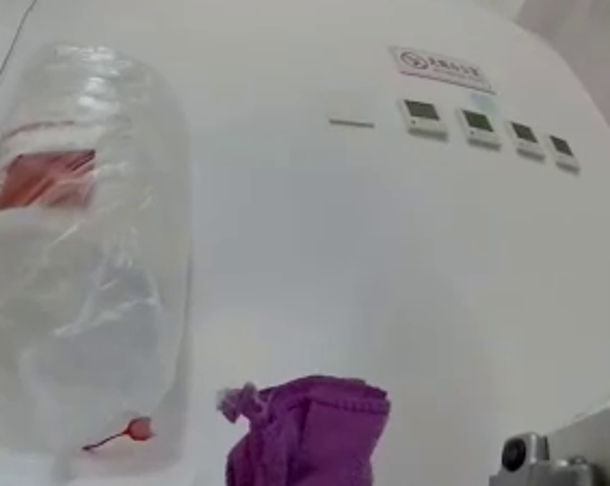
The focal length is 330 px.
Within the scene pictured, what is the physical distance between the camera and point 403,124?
711 mm

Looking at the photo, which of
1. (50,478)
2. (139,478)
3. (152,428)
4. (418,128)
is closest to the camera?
(50,478)

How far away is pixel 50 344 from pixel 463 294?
580mm

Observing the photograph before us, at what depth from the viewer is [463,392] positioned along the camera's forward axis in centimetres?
48.1

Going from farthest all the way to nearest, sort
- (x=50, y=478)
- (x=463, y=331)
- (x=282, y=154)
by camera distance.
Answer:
(x=282, y=154)
(x=463, y=331)
(x=50, y=478)

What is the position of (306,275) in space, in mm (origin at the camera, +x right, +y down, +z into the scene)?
(2, 48, 504)

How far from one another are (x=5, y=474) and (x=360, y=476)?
24.7cm

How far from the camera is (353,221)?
22.38 inches

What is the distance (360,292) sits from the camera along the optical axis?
51.1 cm

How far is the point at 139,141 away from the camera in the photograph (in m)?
0.27

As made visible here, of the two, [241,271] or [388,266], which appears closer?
[241,271]

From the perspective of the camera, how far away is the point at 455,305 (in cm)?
54.2

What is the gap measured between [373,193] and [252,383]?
1.249 feet

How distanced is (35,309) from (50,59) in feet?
1.03

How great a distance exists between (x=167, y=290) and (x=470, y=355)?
0.48m

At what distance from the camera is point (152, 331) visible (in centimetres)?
20.9

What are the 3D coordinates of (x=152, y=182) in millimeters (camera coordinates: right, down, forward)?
(-124, -57, 263)

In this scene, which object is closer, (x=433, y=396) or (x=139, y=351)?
(x=139, y=351)

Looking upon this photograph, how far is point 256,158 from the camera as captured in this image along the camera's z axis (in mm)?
592

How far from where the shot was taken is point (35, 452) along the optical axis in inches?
5.89

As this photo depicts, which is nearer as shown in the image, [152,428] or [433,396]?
[152,428]

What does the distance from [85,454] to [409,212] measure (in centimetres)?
59.1

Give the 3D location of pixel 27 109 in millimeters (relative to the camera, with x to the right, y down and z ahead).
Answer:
(-253, -156, 251)
